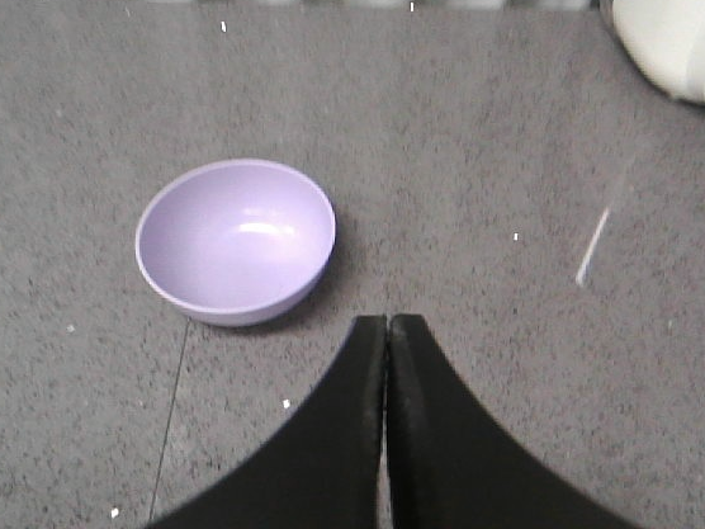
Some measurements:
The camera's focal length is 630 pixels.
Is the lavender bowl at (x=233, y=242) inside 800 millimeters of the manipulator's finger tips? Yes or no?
yes

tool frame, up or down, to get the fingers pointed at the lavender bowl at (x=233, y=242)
down

